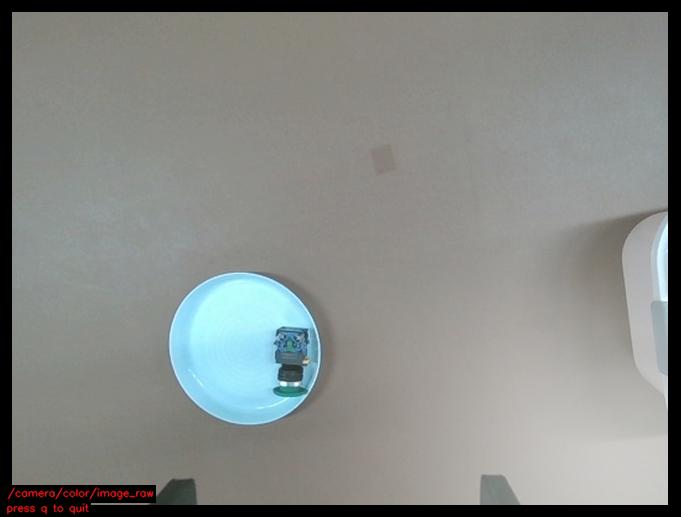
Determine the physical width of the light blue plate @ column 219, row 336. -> 185 mm, roughly.
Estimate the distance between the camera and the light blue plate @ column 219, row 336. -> Maybe 585 mm.
